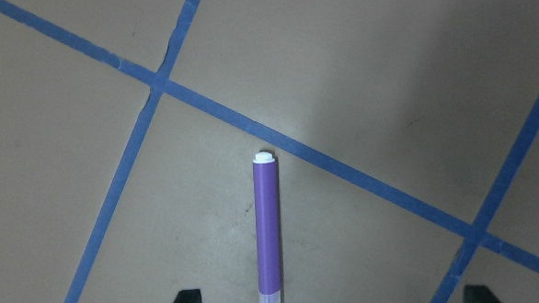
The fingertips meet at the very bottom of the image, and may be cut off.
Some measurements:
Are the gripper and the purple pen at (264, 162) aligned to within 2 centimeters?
No
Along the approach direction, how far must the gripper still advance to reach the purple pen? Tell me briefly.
13.2 centimeters.
